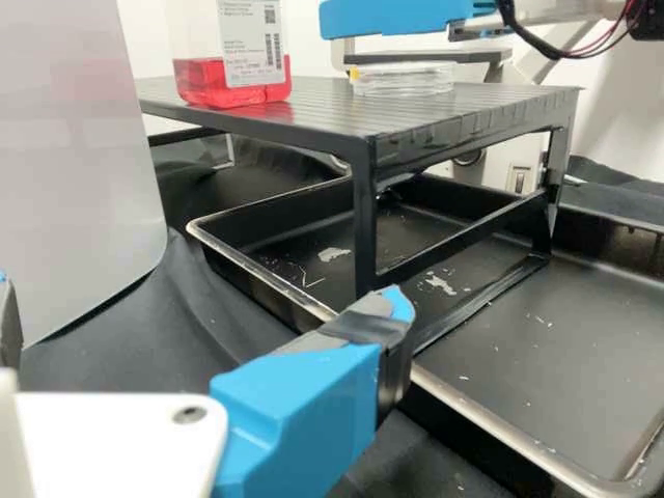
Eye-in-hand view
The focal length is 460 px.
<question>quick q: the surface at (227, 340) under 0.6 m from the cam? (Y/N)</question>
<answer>Y.</answer>
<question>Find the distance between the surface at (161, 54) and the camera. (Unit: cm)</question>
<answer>79 cm.</answer>
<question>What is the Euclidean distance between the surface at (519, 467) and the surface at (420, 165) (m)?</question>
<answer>0.15 m.</answer>
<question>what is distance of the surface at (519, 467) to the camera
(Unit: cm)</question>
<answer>20 cm.</answer>
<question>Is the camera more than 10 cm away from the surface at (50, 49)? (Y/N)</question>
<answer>Y.</answer>
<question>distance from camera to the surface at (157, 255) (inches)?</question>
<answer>17 in.</answer>
